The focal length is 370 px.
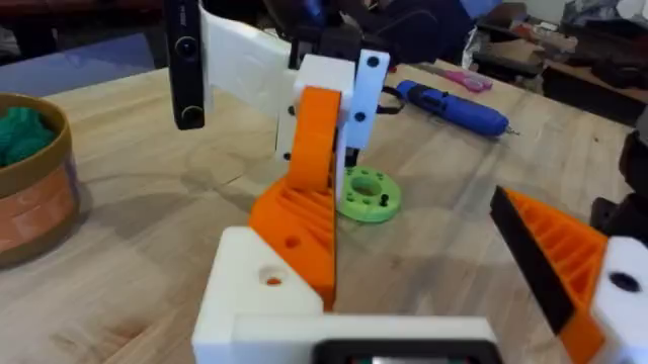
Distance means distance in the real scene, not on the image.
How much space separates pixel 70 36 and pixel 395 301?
5.199 ft

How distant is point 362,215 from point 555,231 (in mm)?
277

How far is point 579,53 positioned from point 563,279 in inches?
70.79

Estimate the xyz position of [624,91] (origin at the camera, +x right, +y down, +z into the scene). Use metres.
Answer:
(1.174, -0.365, 1.428)

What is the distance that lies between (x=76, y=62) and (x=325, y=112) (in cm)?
150.0

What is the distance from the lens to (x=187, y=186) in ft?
1.380

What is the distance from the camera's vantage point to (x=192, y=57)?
0.305m

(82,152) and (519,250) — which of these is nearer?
(519,250)

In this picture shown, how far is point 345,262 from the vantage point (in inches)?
14.54

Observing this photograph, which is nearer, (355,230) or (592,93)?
(355,230)

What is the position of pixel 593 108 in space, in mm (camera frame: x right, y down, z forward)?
(970, -274, 1311)

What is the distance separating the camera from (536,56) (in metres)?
1.391

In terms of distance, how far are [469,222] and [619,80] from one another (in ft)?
4.786

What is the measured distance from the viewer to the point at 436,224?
0.438 m

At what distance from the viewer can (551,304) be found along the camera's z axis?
0.410ft

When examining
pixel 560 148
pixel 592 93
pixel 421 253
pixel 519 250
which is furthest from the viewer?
pixel 592 93

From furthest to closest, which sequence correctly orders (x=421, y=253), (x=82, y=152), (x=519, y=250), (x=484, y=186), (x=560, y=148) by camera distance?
(x=560, y=148), (x=484, y=186), (x=82, y=152), (x=421, y=253), (x=519, y=250)

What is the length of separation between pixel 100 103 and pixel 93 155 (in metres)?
0.132

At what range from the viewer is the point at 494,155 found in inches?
23.63

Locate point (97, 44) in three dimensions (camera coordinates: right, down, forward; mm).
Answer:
(-833, -526, 1376)

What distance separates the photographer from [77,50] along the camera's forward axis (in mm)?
1323

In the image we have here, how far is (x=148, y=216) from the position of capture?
0.375 meters

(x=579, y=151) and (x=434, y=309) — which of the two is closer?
(x=434, y=309)
